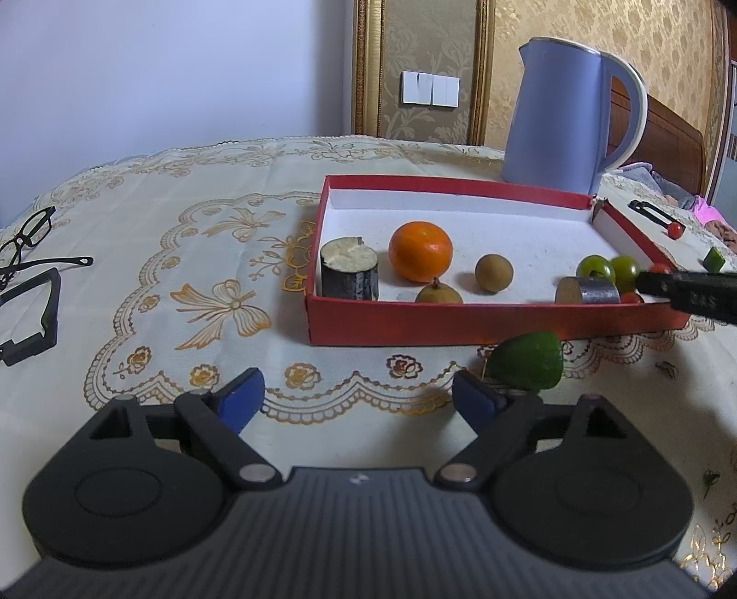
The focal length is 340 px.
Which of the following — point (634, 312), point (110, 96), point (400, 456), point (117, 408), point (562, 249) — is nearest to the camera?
point (117, 408)

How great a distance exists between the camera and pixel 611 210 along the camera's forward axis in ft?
1.004

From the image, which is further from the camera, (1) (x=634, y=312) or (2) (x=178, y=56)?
(2) (x=178, y=56)

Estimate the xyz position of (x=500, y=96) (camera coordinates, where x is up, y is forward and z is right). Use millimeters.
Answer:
(615, 889, 443)

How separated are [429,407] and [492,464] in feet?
0.310

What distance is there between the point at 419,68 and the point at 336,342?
0.854 m

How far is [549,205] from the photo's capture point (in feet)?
1.067

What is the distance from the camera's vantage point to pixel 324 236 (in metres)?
0.266

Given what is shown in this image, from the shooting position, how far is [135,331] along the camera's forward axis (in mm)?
182

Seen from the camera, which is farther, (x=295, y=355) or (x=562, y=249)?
(x=562, y=249)

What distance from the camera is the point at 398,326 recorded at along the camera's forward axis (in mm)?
173

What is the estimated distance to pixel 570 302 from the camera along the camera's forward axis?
188 millimetres

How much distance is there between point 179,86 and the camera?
690 millimetres

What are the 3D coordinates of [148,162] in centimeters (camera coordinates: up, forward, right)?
(23.5, 50.2, -38.1)

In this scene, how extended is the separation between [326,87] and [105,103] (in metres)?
0.628

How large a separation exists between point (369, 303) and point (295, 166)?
340 millimetres

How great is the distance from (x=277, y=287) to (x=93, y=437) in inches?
6.49

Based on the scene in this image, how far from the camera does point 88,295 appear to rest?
0.684 feet

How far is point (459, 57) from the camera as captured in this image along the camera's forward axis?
75.3cm

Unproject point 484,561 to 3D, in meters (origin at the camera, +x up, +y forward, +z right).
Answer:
(-0.041, 0.037, 0.019)

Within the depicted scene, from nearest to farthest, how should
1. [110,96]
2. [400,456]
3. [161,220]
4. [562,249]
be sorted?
[400,456] → [562,249] → [161,220] → [110,96]

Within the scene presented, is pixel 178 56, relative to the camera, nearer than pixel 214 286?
No

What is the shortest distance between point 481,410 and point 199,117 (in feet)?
3.093
